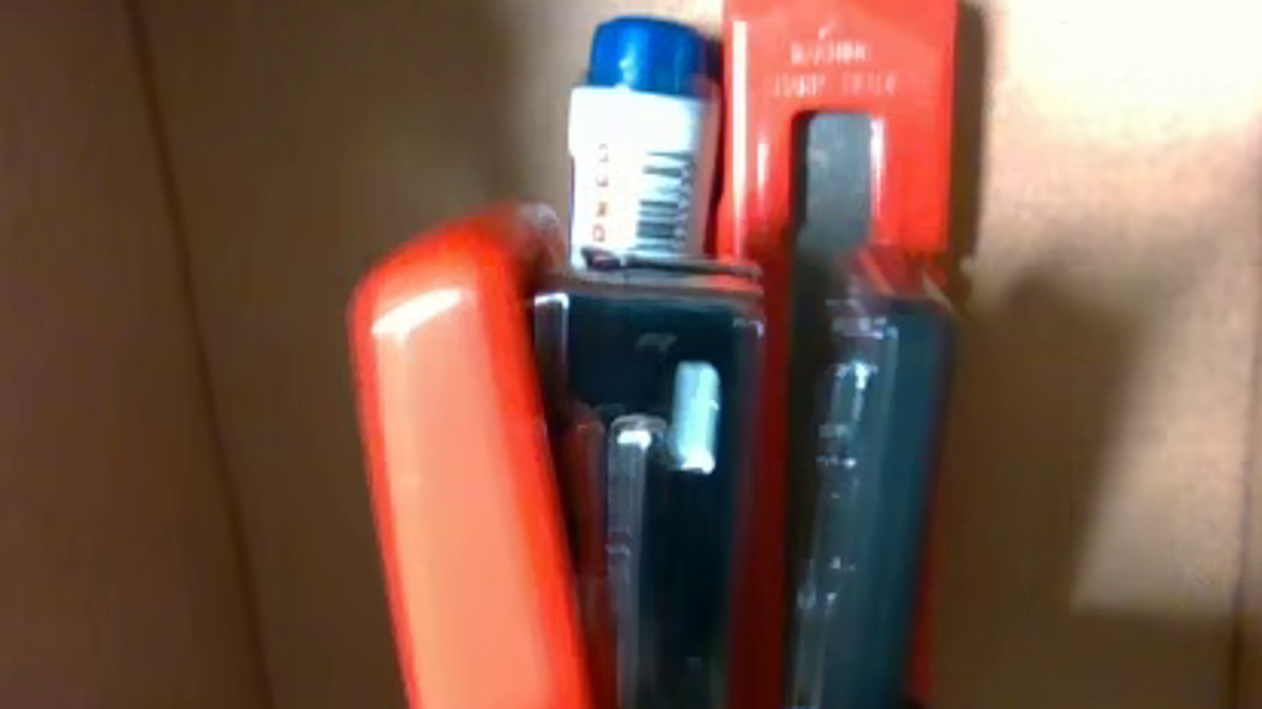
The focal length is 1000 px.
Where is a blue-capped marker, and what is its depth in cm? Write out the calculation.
Pixel: (649, 93)
Opposite edges: (569, 140), (716, 140)
Size in pixels = 716 - 569 = 147 px
True size ≈ 1.6 cm
Distance = focal length × true size / size in pixels = 1000 × 1.6 / 147 = 10.9 cm
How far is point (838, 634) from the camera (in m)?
0.073
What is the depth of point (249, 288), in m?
0.122
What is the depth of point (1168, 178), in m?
0.108
